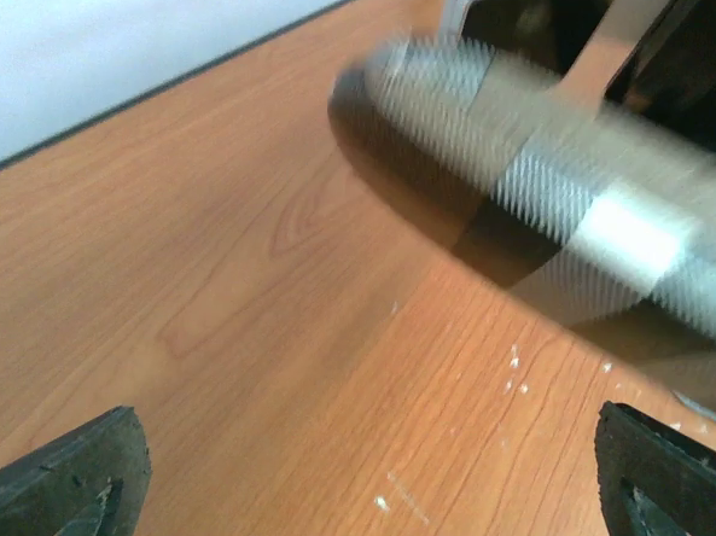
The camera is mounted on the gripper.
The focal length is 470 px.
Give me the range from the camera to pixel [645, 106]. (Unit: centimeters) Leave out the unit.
15

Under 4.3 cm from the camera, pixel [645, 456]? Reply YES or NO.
NO

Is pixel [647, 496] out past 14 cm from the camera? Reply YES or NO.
NO

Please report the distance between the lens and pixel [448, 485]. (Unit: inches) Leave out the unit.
9

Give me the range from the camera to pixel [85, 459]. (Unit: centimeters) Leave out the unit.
8

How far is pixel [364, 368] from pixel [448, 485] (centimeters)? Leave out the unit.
8

